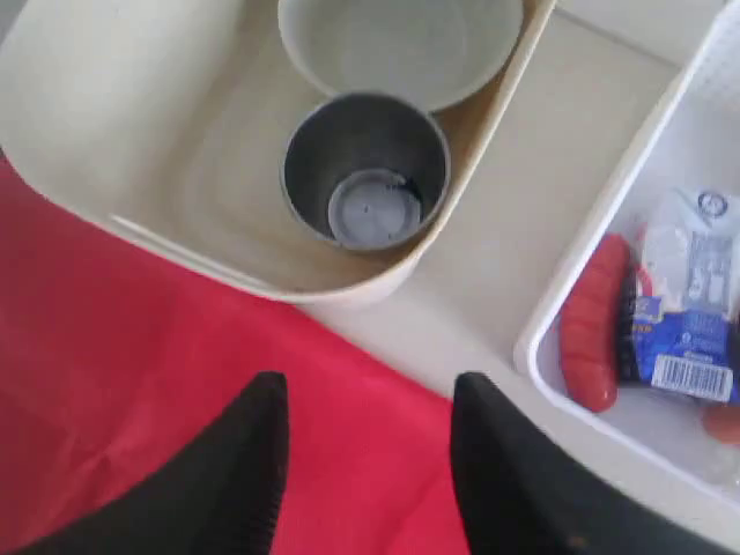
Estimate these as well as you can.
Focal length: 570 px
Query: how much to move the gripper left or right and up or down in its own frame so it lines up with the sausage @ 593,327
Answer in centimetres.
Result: right: 11.3 / down: 6.0
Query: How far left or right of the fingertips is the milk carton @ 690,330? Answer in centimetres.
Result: right: 14.6
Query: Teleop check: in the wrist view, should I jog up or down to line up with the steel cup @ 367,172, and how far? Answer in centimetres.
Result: up: 0.3
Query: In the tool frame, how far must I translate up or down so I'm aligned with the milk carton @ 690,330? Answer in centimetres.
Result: down: 4.9
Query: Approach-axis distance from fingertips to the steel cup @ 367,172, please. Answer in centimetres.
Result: 22.6
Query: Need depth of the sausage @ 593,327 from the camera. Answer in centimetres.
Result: 28.5
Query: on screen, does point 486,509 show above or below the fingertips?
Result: below
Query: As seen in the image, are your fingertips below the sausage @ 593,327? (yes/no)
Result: yes
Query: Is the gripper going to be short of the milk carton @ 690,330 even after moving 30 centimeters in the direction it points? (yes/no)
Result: no
